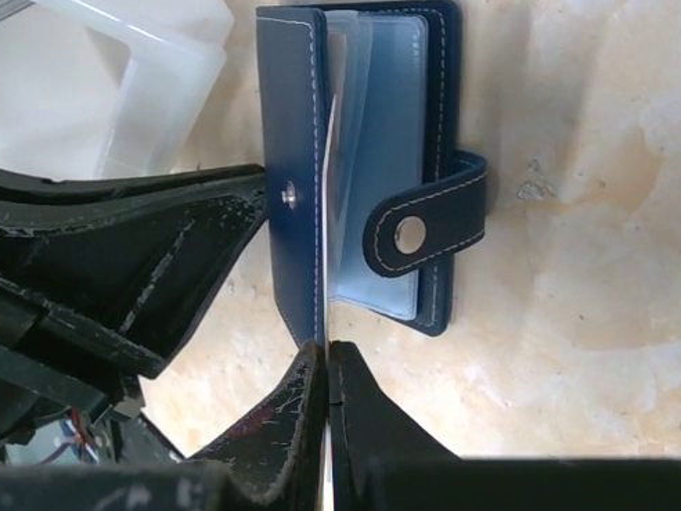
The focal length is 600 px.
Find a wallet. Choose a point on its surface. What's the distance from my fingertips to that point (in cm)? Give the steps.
Where the fingertips would meet: pixel (333, 351), depth: about 14.9 cm
Wallet: pixel (342, 164), depth: about 16.7 cm
Ahead = object depth - fingertip depth = 16.7 - 14.9 = 1.8 cm
Right of the fingertips: about 0.2 cm
Down from the fingertips: about -5.0 cm
Total distance = sqrt(ahead^2 + right^2 + down^2) = sqrt(1.8^2 + 0.2^2 + (-5.0)^2) = 5.3 cm
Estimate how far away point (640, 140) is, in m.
0.141
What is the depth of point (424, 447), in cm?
8.2
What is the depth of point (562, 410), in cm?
17.9
